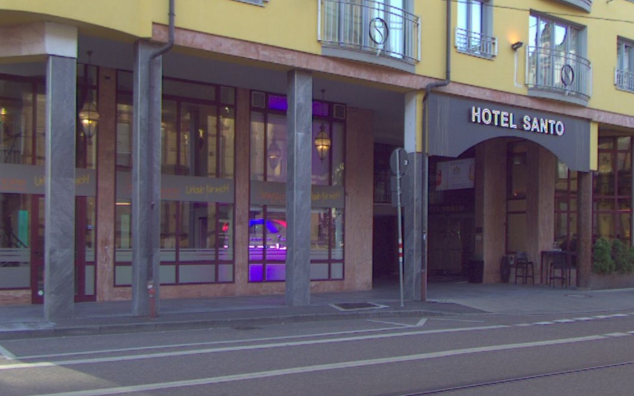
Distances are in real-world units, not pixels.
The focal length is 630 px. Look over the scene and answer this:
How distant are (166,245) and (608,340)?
9719 mm

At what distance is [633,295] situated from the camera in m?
16.5

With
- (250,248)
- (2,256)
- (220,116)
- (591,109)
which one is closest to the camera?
(2,256)

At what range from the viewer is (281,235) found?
13721 mm

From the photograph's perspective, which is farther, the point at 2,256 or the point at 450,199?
the point at 450,199

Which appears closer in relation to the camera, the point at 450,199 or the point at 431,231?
the point at 450,199

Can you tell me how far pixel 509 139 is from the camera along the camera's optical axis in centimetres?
2325

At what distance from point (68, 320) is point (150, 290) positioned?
3142mm

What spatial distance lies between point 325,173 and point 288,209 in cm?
429

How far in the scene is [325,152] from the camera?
17670 mm

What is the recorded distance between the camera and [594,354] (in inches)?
294

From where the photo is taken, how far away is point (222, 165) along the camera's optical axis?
15745mm

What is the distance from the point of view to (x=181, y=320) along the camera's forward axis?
28.3 ft

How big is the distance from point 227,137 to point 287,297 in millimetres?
5029

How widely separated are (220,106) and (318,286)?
6274 mm

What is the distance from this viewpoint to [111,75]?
14197 millimetres

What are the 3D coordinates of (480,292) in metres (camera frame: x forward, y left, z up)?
(15.05, -3.79, -2.14)

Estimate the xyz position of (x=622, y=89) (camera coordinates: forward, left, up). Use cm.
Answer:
(2097, -952, 325)

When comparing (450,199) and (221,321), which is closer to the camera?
(221,321)

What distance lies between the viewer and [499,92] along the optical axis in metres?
17.6

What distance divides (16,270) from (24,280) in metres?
0.58

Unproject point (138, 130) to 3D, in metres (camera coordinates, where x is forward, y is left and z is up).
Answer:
(11.65, 3.34, 1.21)

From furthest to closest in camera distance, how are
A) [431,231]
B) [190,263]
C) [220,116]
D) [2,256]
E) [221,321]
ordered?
[431,231]
[220,116]
[190,263]
[2,256]
[221,321]
